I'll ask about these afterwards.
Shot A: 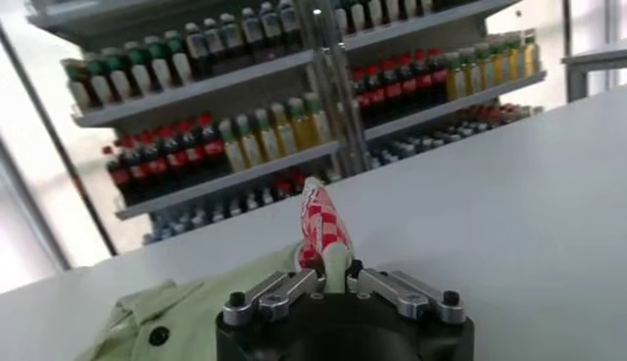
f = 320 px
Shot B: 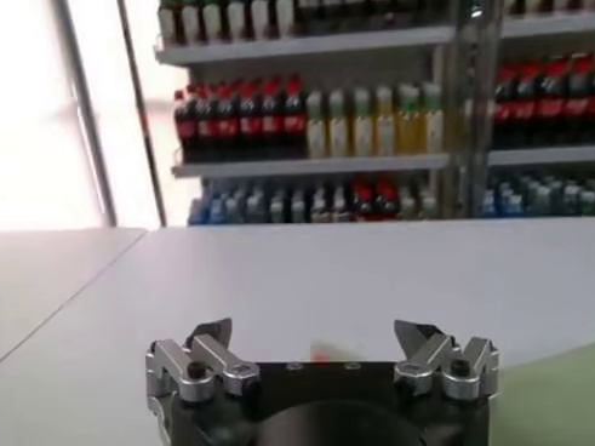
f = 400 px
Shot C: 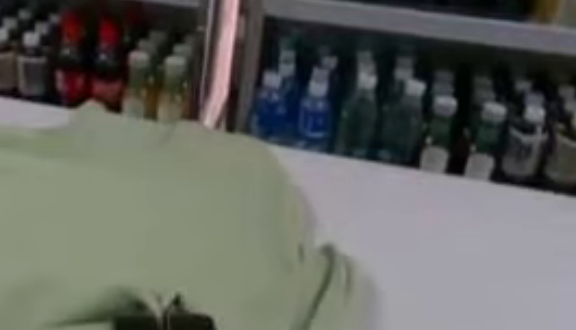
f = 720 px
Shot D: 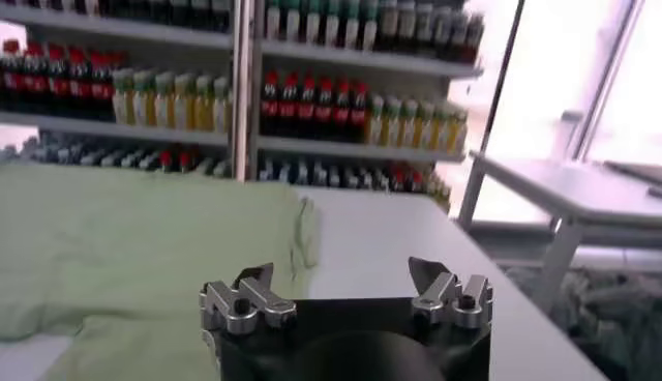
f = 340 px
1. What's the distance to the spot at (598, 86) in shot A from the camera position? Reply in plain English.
I'd estimate 2.14 m.
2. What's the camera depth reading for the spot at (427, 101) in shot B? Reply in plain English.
I'd say 1.21 m.
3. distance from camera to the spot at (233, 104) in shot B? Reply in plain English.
1.26 m, roughly.
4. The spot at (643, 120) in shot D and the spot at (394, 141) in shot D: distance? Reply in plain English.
roughly 2.12 m
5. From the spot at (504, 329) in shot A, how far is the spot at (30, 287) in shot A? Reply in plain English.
Roughly 0.67 m in a straight line.
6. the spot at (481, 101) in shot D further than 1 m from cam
yes
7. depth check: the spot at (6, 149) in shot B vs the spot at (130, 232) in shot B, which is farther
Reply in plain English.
I'd go with the spot at (6, 149) in shot B.
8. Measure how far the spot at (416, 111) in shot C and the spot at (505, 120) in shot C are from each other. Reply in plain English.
Straight line: 0.15 m.
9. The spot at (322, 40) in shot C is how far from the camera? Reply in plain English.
Estimated at 1.48 m.
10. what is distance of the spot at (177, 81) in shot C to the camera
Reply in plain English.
It's roughly 1.33 m from the lens.
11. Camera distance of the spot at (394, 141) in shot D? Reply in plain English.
About 0.98 m.
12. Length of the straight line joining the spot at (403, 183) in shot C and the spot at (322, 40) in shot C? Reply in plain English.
Somewhere around 0.94 m.
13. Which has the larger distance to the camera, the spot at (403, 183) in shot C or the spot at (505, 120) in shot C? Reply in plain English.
My answer is the spot at (505, 120) in shot C.
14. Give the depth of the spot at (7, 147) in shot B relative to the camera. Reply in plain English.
Depth: 2.05 m.
